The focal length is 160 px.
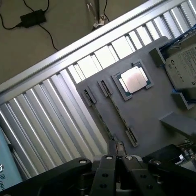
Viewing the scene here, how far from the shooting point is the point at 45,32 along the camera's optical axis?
118.8 cm

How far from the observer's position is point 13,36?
1199 mm

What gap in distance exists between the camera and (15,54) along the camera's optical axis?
120.2 centimetres

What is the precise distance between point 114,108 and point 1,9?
1.332 m

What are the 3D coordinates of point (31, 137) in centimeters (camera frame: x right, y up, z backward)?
(-13.9, -8.3, -33.7)

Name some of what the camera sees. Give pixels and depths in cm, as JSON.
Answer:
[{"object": "grey holder plate", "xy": [143, 114], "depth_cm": 32.1}, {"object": "silver processor chip", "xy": [134, 79], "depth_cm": 30.5}]

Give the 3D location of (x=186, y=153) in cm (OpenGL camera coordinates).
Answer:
(14.5, -9.0, -25.5)

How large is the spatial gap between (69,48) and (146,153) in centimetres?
26.4

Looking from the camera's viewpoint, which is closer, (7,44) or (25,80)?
(25,80)

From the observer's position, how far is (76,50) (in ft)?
1.086

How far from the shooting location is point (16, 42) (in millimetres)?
1199

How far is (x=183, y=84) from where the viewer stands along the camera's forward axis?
272 millimetres

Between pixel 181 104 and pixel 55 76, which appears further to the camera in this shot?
pixel 55 76

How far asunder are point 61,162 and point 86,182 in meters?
0.261

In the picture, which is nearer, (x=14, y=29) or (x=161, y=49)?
(x=161, y=49)

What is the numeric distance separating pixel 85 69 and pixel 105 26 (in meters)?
0.095

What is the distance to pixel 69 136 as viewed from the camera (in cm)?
33.6

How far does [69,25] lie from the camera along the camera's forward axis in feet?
3.863
